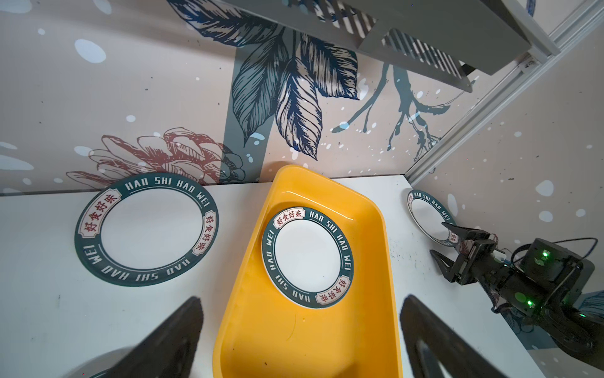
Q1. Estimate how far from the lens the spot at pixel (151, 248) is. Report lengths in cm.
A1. Approx. 32.0 cm.

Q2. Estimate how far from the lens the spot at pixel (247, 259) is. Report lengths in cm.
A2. Approx. 29.3 cm.

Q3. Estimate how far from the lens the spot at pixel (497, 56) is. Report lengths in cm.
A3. Approx. 21.1 cm.

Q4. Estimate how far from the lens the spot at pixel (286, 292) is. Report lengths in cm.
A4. Approx. 32.8 cm.

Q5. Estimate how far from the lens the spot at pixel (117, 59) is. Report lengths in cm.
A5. Approx. 24.4 cm.

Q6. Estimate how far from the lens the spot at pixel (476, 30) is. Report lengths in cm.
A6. Approx. 17.3 cm.

